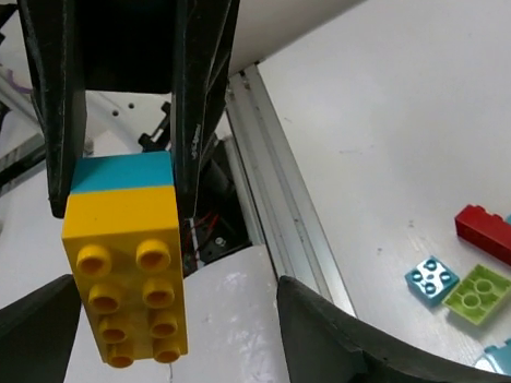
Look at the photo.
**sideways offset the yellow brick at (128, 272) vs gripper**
left 12 millimeters

